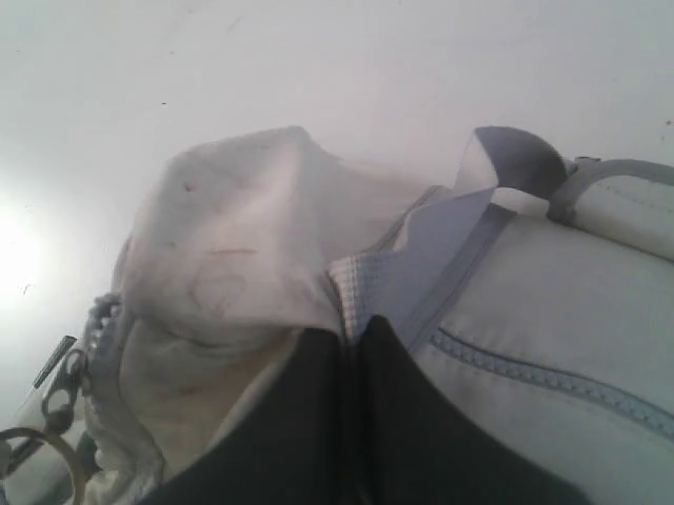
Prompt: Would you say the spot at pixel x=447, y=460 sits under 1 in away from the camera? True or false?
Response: false

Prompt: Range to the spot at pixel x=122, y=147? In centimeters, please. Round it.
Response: 41

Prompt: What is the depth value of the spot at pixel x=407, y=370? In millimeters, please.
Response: 91

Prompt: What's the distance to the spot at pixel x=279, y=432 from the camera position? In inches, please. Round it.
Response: 3

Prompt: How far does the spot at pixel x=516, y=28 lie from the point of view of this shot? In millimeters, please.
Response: 314

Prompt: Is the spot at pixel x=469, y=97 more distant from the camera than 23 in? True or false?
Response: false

